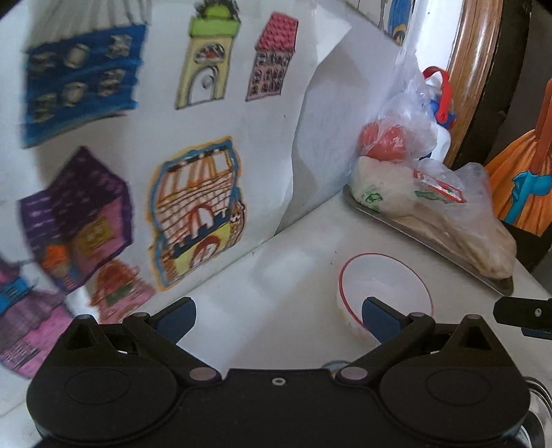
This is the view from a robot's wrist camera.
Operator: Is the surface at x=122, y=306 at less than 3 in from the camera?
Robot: no
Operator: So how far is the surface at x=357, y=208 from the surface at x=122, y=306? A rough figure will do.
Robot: 11 in
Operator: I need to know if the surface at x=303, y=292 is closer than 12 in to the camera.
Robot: yes
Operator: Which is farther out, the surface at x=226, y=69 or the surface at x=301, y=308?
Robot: the surface at x=301, y=308
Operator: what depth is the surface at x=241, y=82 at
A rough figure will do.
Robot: 5 in
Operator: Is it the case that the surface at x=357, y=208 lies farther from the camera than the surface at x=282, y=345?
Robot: yes
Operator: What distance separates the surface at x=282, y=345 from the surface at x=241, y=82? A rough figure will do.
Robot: 7 in
